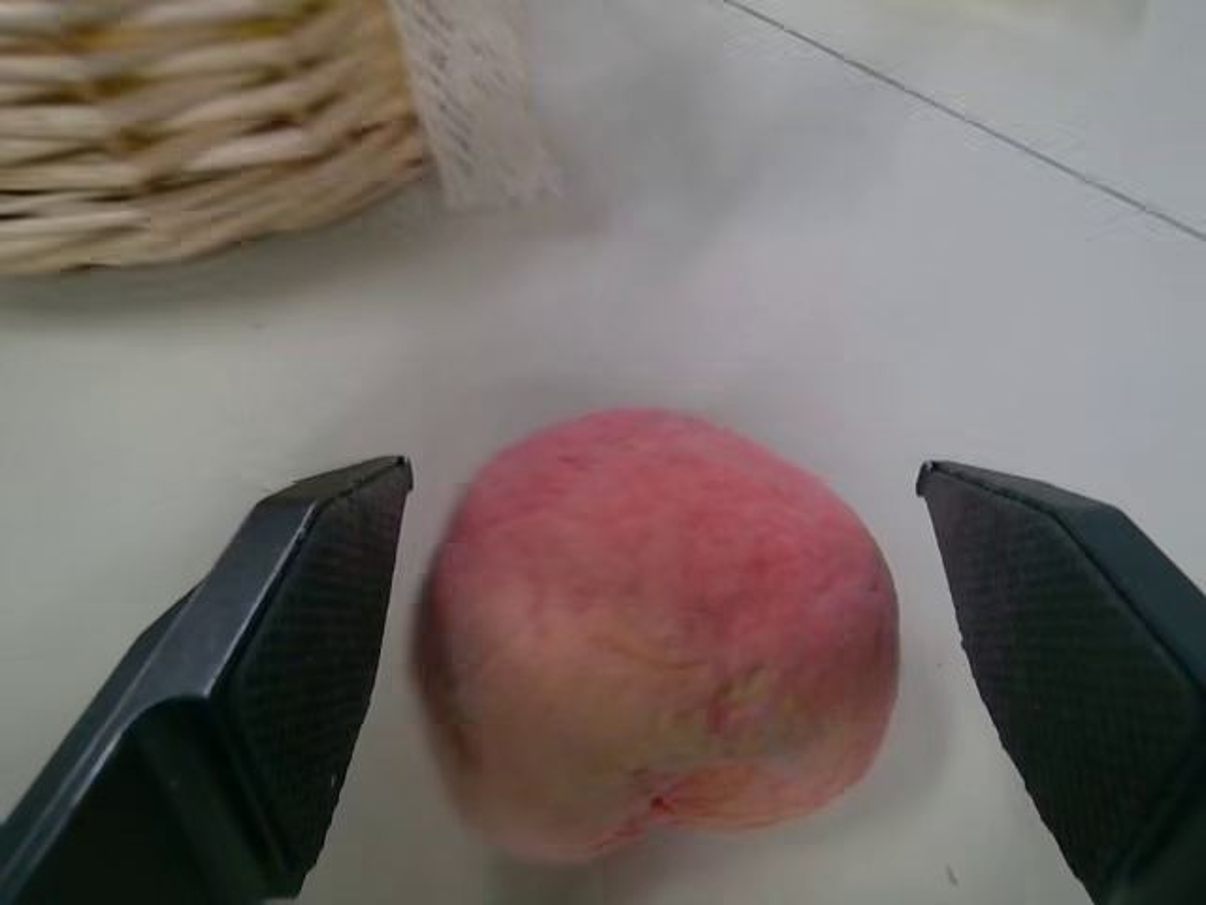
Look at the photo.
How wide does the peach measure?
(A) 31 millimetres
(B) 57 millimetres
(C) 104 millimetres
B
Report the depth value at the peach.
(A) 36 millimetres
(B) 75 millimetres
B
